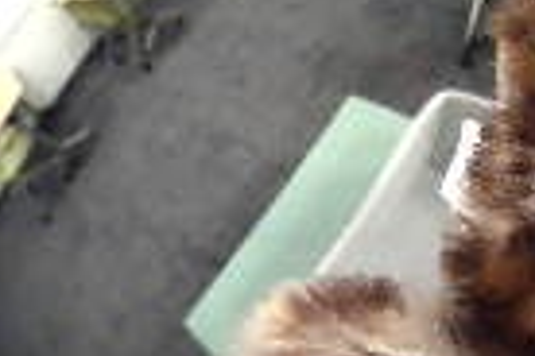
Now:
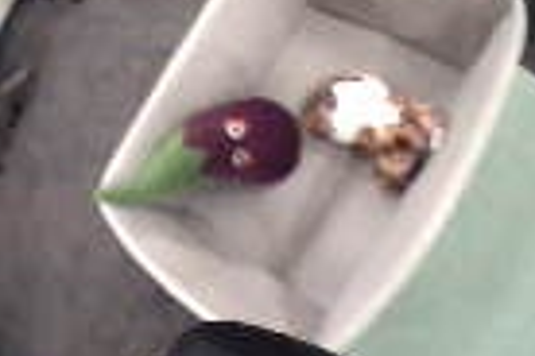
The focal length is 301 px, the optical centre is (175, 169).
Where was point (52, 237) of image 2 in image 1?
[91, 300]
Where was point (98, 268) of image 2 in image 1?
[134, 340]
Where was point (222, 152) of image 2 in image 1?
moved
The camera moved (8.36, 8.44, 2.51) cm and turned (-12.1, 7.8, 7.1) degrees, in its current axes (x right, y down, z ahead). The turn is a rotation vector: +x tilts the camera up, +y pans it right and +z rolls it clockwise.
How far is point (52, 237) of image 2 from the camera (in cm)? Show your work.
In image 1: (91, 300)
Lens distortion: too large to triangulate
Depth: about 172.7 cm
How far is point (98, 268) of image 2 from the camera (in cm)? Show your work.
In image 1: (134, 340)
Lens distortion: too large to triangulate
Depth: about 151.8 cm
